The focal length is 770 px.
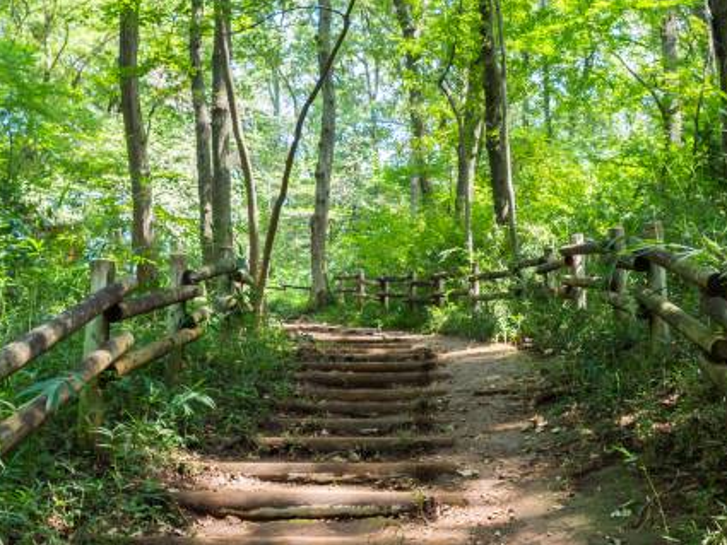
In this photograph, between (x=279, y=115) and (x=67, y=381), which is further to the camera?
(x=279, y=115)

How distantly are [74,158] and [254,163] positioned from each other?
630 inches

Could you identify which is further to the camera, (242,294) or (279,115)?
(279,115)

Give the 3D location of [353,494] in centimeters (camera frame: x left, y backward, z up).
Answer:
(6, -486, -141)

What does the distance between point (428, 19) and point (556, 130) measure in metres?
17.1

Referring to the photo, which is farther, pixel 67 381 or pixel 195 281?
pixel 195 281

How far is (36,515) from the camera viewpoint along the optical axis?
3785 millimetres

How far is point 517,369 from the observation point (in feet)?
25.0

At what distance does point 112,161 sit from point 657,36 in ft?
39.1

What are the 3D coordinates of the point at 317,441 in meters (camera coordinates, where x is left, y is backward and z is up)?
(0.36, -5.94, -1.31)

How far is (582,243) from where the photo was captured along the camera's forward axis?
748 cm

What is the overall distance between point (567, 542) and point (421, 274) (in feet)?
38.6

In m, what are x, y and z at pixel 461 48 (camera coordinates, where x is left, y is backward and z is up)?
(-1.65, -12.97, 3.77)

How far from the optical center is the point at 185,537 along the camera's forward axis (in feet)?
13.7

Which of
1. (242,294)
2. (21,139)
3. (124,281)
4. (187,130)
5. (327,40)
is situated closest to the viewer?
(124,281)

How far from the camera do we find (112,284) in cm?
486

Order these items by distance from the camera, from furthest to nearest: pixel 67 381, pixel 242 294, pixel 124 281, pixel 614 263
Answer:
pixel 242 294
pixel 614 263
pixel 124 281
pixel 67 381

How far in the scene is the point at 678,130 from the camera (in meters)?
12.9

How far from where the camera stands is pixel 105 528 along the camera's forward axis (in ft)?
13.0

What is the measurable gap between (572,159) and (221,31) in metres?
10.1

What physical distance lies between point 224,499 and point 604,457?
238 cm

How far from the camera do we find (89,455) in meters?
4.62

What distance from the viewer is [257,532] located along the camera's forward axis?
14.7 ft
